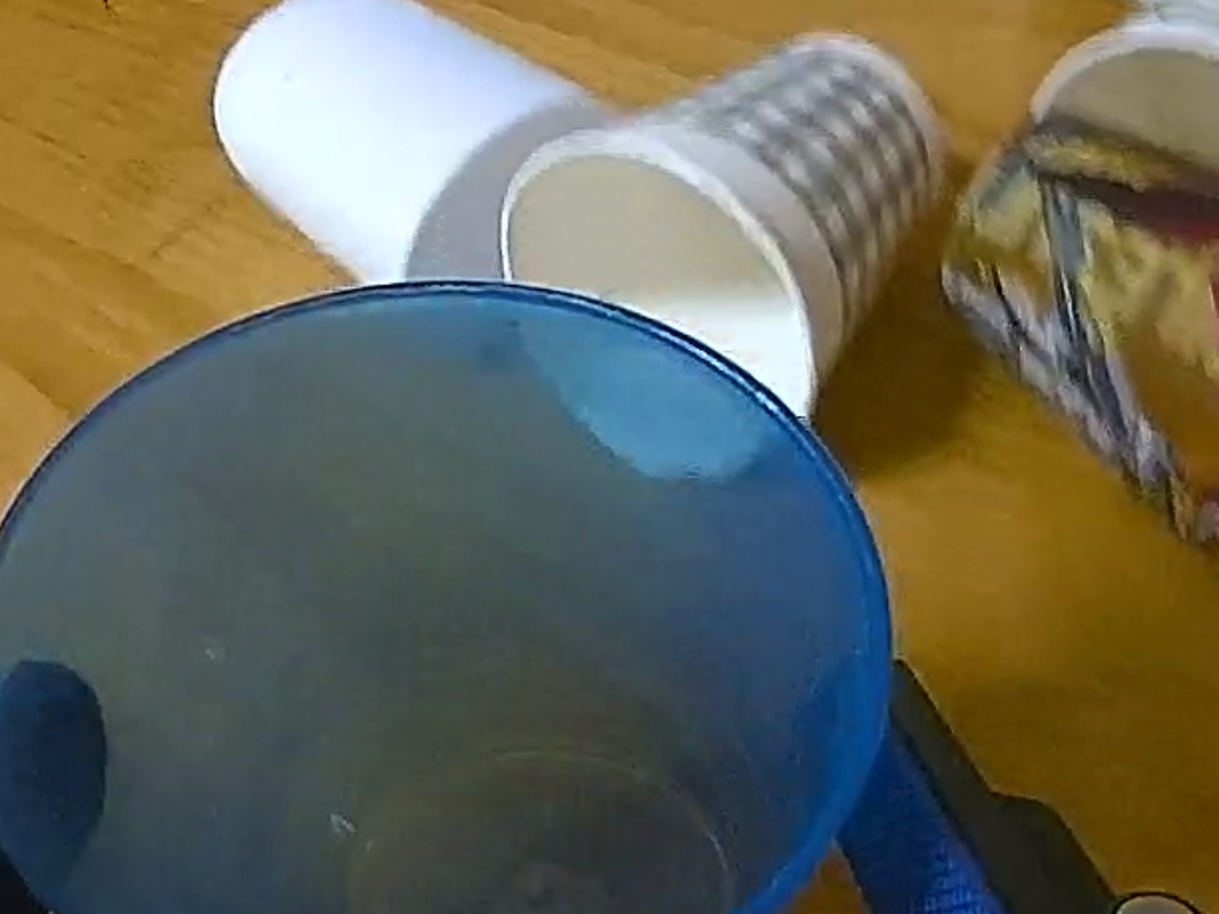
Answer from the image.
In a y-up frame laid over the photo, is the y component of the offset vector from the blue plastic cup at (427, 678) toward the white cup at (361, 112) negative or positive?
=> positive
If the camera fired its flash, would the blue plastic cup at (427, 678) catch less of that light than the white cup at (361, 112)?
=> no
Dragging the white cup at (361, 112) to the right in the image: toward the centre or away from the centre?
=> toward the centre
